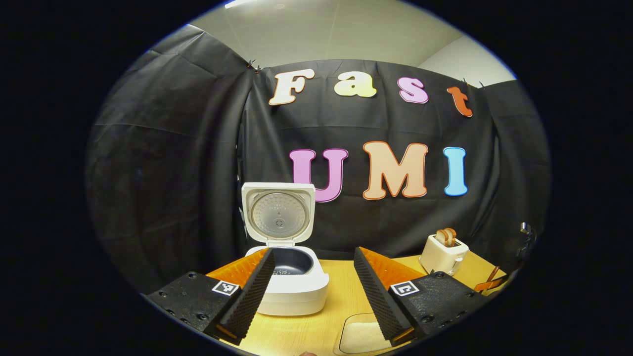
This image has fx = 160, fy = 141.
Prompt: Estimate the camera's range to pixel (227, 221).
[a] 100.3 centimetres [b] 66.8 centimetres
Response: b

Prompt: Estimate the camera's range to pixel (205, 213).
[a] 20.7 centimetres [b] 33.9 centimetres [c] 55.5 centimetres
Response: c

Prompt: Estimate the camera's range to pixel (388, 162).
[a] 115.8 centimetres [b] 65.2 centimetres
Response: b

